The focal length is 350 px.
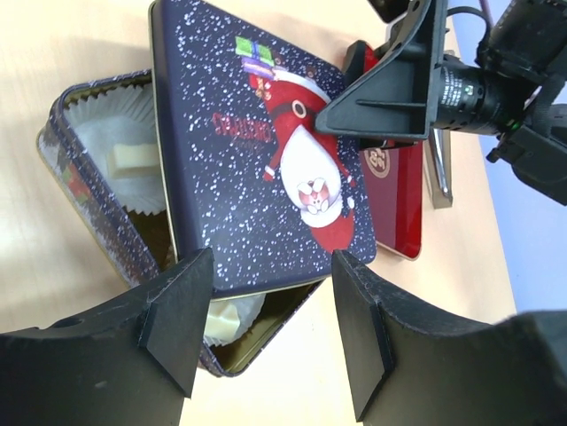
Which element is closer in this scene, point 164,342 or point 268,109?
point 164,342

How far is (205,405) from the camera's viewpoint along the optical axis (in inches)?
9.04

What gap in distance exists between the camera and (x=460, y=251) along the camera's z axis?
0.560m

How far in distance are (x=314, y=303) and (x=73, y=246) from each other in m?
0.201

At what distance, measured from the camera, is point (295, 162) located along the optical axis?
0.225 m

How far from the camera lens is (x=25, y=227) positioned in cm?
17.6

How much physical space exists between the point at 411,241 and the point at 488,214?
1.197 ft

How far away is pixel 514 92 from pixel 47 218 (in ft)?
1.135

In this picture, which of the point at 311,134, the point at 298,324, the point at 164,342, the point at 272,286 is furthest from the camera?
the point at 298,324

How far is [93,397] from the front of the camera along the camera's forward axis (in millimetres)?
62

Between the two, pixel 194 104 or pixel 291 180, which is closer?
pixel 194 104

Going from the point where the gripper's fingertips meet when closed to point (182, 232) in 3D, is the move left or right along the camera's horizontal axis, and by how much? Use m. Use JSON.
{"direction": "left", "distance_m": 0.044}

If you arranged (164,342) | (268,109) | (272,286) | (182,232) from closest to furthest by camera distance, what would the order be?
(164,342) → (182,232) → (272,286) → (268,109)

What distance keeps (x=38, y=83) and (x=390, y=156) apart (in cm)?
37.1

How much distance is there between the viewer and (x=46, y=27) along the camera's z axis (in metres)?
0.196

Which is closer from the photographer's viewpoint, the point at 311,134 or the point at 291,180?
the point at 291,180

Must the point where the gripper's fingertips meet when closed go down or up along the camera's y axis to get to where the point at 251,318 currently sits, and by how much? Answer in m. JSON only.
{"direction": "down", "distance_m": 0.052}

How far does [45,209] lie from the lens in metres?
0.183

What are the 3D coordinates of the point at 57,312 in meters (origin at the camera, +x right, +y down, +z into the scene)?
(-0.120, 0.050, 0.180)

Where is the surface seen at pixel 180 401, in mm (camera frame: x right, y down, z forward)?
(-32, 56, 105)

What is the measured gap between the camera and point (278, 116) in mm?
222

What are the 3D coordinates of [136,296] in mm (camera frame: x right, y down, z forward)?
(-40, 21, 93)

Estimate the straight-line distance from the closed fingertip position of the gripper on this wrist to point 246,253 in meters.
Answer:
0.040

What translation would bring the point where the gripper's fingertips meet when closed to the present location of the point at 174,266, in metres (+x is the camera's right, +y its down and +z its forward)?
(-0.033, 0.001, -0.029)

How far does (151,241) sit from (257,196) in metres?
0.065

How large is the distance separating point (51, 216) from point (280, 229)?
0.125 meters

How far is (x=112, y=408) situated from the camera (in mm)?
68
